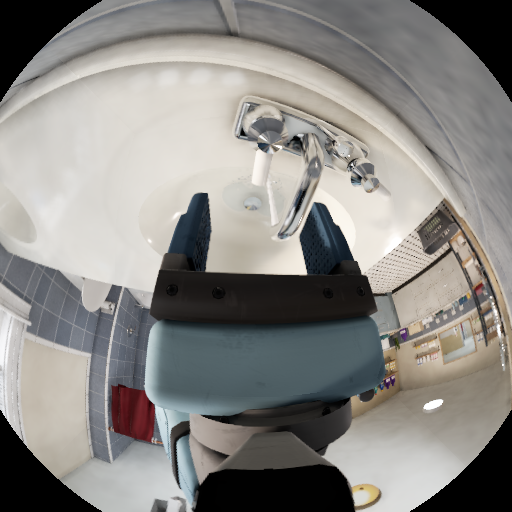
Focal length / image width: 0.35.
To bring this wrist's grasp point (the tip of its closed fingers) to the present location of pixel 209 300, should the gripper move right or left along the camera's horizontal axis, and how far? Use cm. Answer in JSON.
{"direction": "left", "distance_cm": 1.9}

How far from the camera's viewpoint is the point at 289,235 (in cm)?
18.7

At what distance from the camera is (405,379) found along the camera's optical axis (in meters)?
2.414

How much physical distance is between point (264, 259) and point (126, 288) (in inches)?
76.90

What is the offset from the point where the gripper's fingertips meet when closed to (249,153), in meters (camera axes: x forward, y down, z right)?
(0.060, -0.092, -0.010)

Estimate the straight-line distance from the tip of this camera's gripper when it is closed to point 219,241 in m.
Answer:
0.330

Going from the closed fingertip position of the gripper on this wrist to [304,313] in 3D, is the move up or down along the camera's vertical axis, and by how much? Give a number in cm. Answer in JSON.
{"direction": "down", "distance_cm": 5.0}

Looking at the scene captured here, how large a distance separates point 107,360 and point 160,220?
5.926ft

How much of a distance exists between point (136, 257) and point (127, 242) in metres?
0.049

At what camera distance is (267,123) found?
106 mm

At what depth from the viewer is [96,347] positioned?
1105mm

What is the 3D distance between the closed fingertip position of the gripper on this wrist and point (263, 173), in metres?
0.041

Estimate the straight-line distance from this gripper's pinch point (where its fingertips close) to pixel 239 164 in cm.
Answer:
11.2

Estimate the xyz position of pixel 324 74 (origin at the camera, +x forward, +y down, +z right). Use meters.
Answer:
(0.071, -0.125, 0.047)

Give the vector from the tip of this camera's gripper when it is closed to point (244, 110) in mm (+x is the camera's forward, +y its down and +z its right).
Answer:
(2, -107, -13)

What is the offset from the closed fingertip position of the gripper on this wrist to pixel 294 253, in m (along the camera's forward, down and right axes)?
(0.335, 0.022, 0.098)

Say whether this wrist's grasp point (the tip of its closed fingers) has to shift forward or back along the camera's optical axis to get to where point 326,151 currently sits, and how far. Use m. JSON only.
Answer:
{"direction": "forward", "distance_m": 0.036}

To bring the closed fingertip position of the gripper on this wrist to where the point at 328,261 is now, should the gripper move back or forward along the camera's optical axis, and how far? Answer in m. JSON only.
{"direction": "back", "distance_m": 0.032}

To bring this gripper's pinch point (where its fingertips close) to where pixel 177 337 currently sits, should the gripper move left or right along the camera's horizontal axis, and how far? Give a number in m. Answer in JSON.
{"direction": "left", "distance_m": 0.028}

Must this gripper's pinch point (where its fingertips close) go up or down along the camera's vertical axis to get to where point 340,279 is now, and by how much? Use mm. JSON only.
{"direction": "down", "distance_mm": 39}
